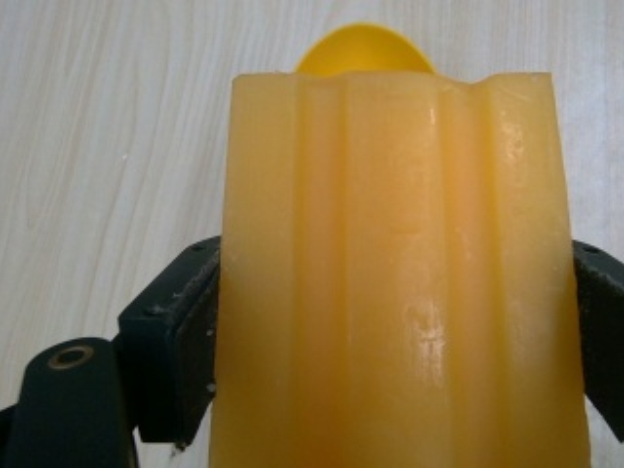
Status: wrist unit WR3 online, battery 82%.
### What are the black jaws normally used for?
Grasping and holding objects

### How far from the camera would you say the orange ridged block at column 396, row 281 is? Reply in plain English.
I'd say 75 mm.

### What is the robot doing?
Gripping a block

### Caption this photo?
Gripper holding a grooved orange-yellow block

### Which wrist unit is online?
WR3

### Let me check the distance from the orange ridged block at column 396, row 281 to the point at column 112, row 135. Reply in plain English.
~246 mm

